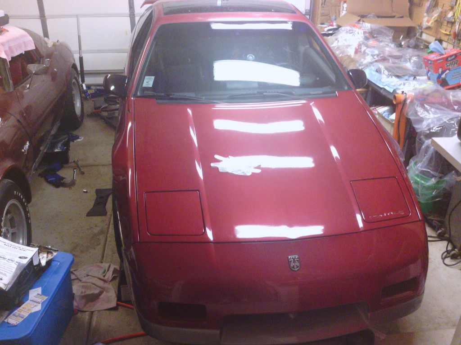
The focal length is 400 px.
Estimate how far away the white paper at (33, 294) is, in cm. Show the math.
Opposite edges: (35, 288), (34, 312)
Physical size parallel to the image plane ~ 12.4 cm
Size in pixels = sqrt((35 - 34)**2 + (312 - 288)**2) = 24 px
Distance from the camera = focal length * physical size / size in pixels = 400 * 12.4 / 24 = 206.7 cm
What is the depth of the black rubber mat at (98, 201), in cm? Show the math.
Opposite edges: (102, 188), (95, 216)
Physical size parallel to the image plane ~ 25.8 cm
Size in pixels = sqrt((102 - 95)**2 + (216 - 188)**2) = 29 px
Distance from the camera = focal length * physical size / size in pixels = 400 * 25.8 / 29 = 355.9 cm
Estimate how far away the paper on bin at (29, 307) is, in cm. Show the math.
Opposite edges: (8, 323), (46, 295)
Physical size parallel to the image plane ~ 23.1 cm
Size in pixels = sqrt((46 - 8)**2 + (323 - 295)**2) = 47 px
Distance from the camera = focal length * physical size / size in pixels = 400 * 23.1 / 47 = 196.6 cm
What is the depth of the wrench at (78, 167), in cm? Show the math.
Opposite edges: (73, 159), (84, 174)
Physical size parallel to the image plane ~ 18.7 cm
Size in pixels = sqrt((84 - 73)**2 + (174 - 159)**2) = 19 px
Distance from the camera = focal length * physical size / size in pixels = 400 * 18.7 / 19 = 393.7 cm
